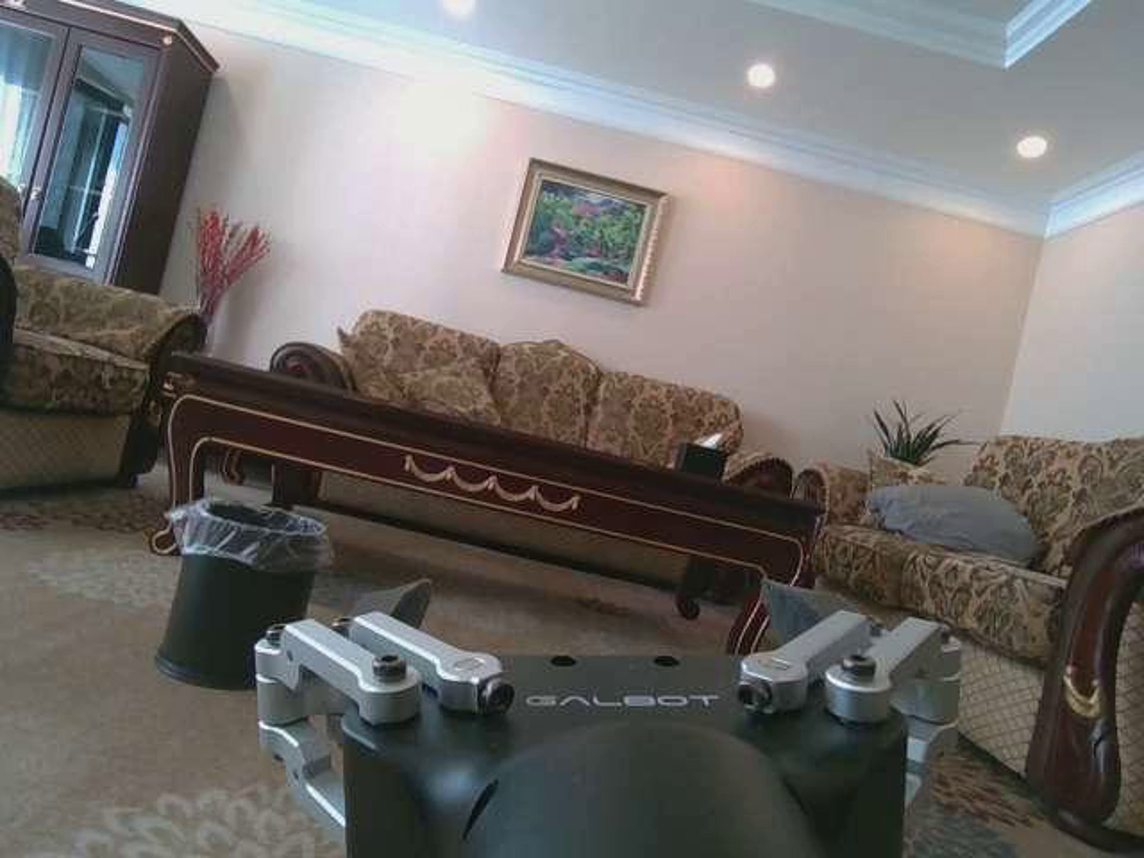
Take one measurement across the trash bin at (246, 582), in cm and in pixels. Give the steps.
Actual span ≈ 32.9 cm
Edges: (235, 688), (254, 507)
Span in the image = √((254 - 235)² + (688 - 507)²) = 182 px
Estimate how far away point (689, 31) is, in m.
3.236
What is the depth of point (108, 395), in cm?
204.4
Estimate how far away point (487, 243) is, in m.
3.847
